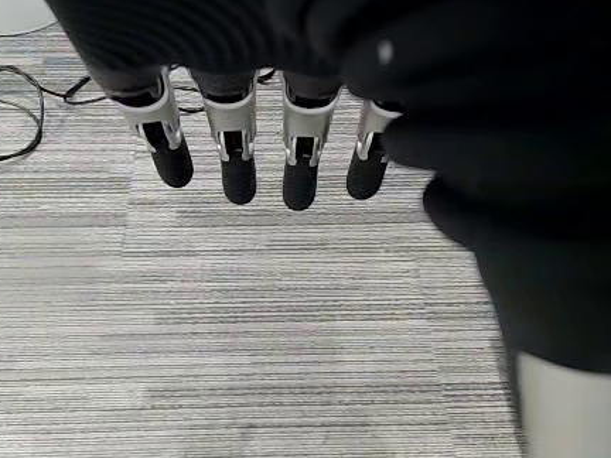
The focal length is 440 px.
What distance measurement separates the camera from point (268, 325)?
0.589m

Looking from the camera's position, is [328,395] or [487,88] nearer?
[487,88]

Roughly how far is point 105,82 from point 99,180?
65.7 centimetres

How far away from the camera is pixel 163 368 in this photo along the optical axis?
55.6 cm

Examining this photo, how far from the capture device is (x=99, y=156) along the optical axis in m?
0.694

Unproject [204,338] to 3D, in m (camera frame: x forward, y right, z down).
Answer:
(0.576, -0.136, 0.149)

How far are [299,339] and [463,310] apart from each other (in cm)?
23.1

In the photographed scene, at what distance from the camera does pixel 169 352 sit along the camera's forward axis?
0.566m

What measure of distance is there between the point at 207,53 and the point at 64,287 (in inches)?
24.48

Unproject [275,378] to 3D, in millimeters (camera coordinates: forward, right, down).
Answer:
(560, -40, 197)

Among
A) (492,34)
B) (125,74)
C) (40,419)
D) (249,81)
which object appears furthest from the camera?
(40,419)

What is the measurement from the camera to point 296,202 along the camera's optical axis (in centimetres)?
20.2

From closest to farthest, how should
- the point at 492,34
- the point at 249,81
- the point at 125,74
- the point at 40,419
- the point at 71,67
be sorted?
the point at 492,34, the point at 125,74, the point at 249,81, the point at 40,419, the point at 71,67

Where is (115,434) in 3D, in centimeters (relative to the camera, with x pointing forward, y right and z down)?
(51.5, -23.5, 25.5)

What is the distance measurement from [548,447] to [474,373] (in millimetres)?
523

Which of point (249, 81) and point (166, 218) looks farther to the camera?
point (166, 218)

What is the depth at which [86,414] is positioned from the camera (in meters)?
0.520

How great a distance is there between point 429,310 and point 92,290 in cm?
46.9

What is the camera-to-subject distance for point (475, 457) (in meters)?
0.529

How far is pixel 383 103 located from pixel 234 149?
0.304 ft

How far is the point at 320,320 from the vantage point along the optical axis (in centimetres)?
59.5

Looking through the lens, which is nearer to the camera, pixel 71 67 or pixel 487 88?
pixel 487 88

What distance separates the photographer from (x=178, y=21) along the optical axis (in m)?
0.063
